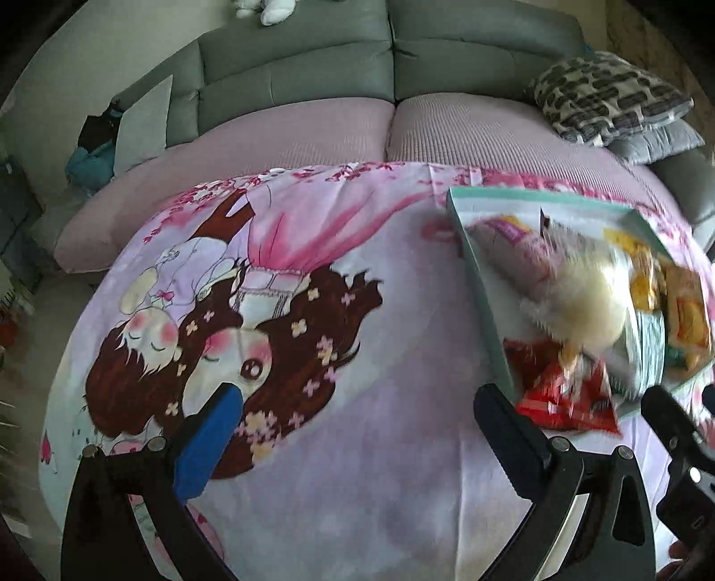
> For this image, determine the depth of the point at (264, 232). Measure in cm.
27.3cm, roughly.
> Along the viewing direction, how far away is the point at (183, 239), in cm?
Its depth is about 29.2cm.
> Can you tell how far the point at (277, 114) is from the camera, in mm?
632mm from the camera.
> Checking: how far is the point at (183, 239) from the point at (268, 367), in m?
My estimate is 0.226m.
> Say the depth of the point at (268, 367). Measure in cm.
Looks like 19.0cm.
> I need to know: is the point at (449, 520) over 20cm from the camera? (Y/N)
N
